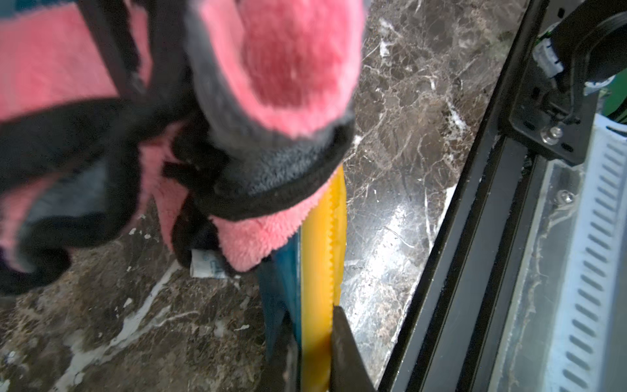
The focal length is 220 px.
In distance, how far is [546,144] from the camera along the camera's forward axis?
183 mm

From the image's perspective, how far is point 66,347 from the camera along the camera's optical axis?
0.13 metres

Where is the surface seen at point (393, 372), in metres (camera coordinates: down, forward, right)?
(0.108, 0.142, 0.054)

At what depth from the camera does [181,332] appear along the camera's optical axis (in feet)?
0.45

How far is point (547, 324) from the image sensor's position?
15.1 centimetres

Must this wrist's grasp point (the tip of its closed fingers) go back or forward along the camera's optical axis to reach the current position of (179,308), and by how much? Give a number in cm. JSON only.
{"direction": "forward", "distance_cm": 4.4}

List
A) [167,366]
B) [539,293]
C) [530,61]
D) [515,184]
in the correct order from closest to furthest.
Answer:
[167,366]
[539,293]
[515,184]
[530,61]

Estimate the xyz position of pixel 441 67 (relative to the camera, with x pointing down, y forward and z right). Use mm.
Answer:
(-114, 208, 124)

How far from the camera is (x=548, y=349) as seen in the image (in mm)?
147

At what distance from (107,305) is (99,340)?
0.02 m

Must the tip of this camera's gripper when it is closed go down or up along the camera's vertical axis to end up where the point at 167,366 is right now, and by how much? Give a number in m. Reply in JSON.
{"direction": "down", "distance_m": 0.046}

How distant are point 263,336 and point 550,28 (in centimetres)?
35.3

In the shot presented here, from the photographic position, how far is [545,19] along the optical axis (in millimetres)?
221

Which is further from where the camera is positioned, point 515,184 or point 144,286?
point 515,184

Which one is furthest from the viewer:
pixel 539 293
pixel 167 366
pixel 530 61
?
pixel 530 61

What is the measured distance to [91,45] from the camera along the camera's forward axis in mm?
62

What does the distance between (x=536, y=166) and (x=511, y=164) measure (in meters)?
0.02

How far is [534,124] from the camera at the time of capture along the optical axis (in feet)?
0.61

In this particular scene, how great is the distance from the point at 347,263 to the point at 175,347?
118 millimetres

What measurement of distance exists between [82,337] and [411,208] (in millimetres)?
230

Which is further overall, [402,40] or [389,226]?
[402,40]

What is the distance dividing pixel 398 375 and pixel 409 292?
0.159ft

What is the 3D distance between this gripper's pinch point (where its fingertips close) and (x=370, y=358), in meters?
0.08

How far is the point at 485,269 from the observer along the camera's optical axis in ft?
0.53

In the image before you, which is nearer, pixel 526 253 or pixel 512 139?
pixel 526 253

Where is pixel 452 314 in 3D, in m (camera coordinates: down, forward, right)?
(0.078, 0.152, 0.099)

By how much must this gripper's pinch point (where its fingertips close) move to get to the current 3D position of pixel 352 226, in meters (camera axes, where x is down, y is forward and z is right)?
(-0.029, 0.067, 0.031)
